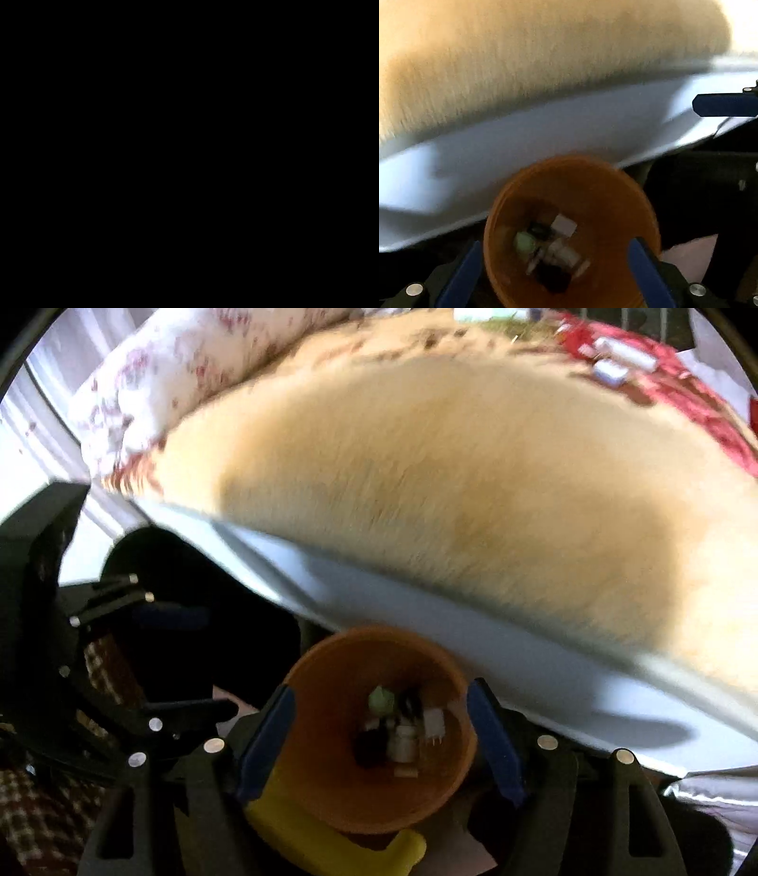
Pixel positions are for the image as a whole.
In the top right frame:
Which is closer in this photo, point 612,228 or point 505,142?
point 505,142

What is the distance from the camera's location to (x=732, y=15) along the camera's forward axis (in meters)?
0.165

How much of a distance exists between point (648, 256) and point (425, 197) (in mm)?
272

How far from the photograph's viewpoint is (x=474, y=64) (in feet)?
0.350

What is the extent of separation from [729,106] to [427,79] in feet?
0.639

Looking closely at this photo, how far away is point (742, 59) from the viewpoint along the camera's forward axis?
0.200 meters

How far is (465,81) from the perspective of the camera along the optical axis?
4.32 inches

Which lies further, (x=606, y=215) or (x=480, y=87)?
(x=606, y=215)

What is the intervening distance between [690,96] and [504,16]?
0.285 m

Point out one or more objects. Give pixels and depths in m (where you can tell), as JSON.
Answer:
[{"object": "trash", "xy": [551, 252], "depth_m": 0.476}, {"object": "orange bin", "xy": [516, 201]}]

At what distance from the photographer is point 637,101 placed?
267 millimetres

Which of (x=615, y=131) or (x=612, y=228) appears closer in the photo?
(x=615, y=131)

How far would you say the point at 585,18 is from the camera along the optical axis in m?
0.119

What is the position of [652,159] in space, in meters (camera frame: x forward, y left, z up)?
(0.560, -0.204, -0.009)

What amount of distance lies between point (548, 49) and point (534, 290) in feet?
1.419

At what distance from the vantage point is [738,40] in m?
0.174

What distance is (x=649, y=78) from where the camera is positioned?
0.596 feet

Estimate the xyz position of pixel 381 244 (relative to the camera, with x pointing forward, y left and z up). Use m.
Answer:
(0.314, 0.338, -0.152)
